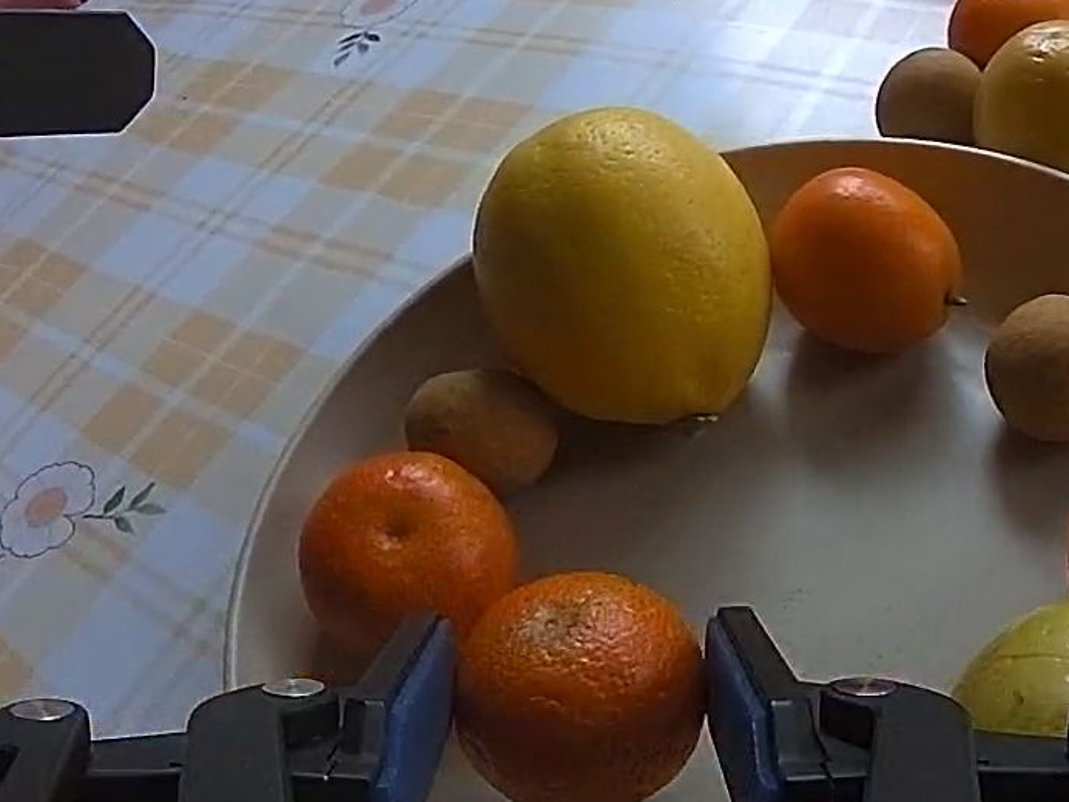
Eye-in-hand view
The breadth of the large lemon at 619,253 is about 6 cm.
Relative to the camera, the large lemon at 619,253 sits at a depth of 20 cm.
